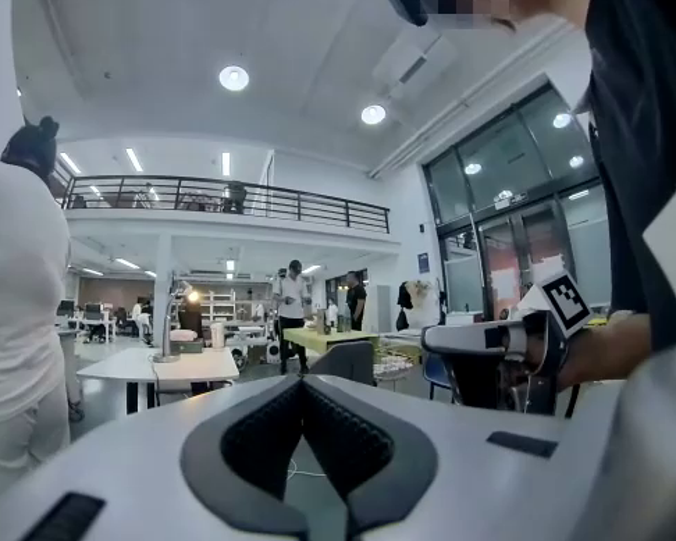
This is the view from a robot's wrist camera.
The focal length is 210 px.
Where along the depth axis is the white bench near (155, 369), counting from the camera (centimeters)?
Estimated at 66.0 centimeters.
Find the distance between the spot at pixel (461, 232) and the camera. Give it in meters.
4.332 meters.
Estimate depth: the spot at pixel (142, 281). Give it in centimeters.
Looks like 542.0 centimeters.
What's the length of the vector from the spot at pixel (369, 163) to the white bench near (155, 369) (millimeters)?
Roughly 6430 millimeters in a straight line.
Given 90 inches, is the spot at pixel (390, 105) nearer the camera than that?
no
